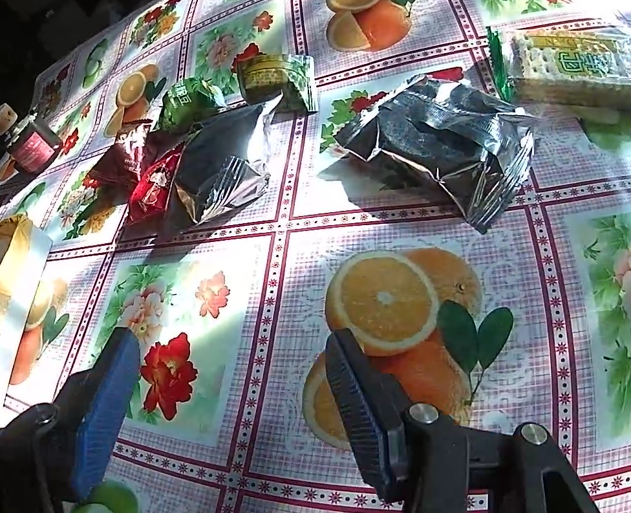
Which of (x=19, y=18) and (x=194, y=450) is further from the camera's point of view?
(x=19, y=18)

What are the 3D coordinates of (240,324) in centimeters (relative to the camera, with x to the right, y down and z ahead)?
(-3.3, 3.1, 17.8)

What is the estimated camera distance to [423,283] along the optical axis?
16.0 centimetres

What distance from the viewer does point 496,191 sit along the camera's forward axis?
0.161 meters

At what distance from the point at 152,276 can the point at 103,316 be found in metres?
0.040

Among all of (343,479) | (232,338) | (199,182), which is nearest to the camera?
(343,479)

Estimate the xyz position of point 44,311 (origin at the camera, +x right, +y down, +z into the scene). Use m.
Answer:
(-0.187, 0.042, 0.231)

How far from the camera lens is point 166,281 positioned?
0.675 feet

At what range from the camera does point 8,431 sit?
58mm

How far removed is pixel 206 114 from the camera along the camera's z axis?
26.9cm

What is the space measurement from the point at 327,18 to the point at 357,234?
0.188m

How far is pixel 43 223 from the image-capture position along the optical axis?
29.8cm

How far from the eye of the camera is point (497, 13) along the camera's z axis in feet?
0.693

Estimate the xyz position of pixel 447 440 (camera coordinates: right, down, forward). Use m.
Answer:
(0.029, 0.037, 0.073)

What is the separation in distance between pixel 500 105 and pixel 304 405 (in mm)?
156

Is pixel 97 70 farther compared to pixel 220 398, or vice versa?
pixel 97 70

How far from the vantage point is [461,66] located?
21.6 centimetres

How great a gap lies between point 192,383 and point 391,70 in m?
0.217

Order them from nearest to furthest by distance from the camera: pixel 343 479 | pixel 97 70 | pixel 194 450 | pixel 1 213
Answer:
1. pixel 343 479
2. pixel 194 450
3. pixel 1 213
4. pixel 97 70

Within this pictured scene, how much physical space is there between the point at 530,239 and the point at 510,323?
0.038 m

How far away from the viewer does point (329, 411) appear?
0.471ft

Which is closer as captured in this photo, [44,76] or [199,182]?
[199,182]

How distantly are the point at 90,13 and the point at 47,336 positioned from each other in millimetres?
2672
